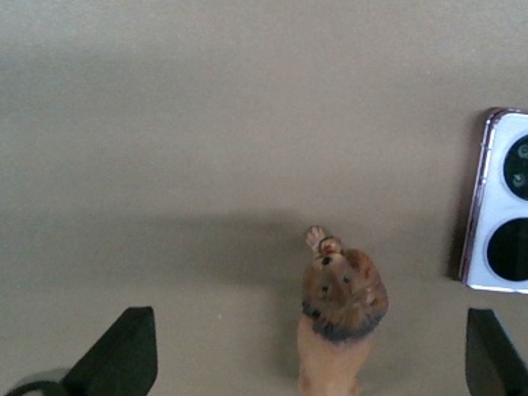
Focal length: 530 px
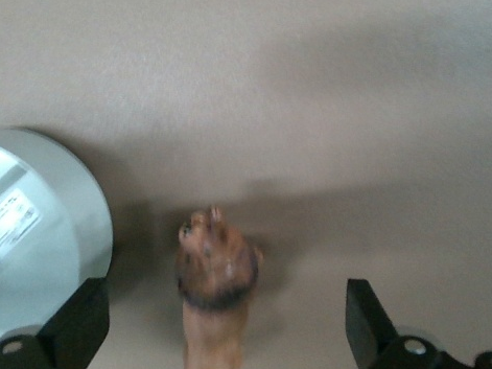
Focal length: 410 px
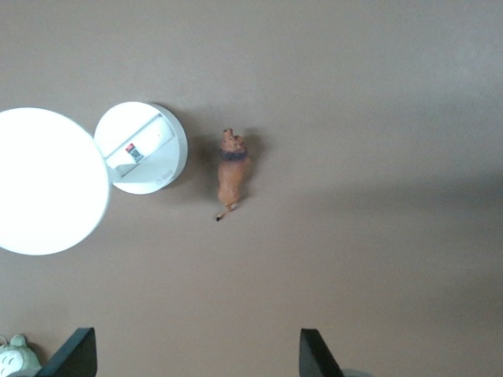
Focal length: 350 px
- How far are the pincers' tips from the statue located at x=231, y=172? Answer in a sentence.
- From the end effector fingertips to the statue located at x=231, y=172 it is 26.6 centimeters.
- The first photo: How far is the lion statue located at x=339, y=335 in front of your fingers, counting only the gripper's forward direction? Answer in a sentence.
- The lion statue located at x=339, y=335 lies ahead of the gripper tips, along the gripper axis, by 1.8 centimeters.
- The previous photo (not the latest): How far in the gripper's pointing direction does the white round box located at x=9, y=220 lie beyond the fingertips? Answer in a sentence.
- In the gripper's forward direction, the gap from the tips to the white round box located at x=9, y=220 measures 3.9 centimeters.
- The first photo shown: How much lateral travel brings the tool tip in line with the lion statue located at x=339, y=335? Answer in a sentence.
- The TCP must translate sideways to align with the lion statue located at x=339, y=335, by 0.8 centimeters to the right.
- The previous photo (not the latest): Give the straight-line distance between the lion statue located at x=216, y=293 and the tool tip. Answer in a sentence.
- Distance from the claw tips to the lion statue located at x=216, y=293 is estimated at 1.8 centimeters.
